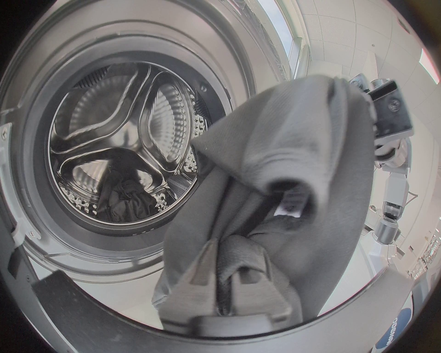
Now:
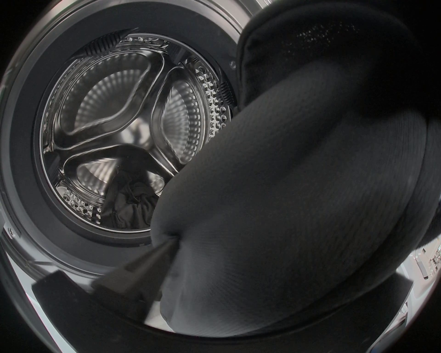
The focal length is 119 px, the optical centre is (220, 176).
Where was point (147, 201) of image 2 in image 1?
[137, 197]
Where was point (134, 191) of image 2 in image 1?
[125, 189]
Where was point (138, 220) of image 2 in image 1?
[130, 214]
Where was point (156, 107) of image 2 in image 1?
[144, 109]
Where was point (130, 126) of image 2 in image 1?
[120, 130]
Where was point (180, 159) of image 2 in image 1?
[167, 157]
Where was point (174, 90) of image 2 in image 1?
[161, 92]
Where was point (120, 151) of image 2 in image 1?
[111, 153]
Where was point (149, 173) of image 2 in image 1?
[138, 171]
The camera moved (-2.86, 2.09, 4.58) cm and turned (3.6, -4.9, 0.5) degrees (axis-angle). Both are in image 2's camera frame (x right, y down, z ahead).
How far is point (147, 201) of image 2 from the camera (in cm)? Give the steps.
Same point in image 1: (137, 197)
Lens distortion: too large to triangulate
Depth by eye ≈ 30.2 cm
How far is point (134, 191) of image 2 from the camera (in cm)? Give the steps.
Same point in image 1: (125, 189)
Lens distortion: too large to triangulate
Depth by eye ≈ 29.6 cm
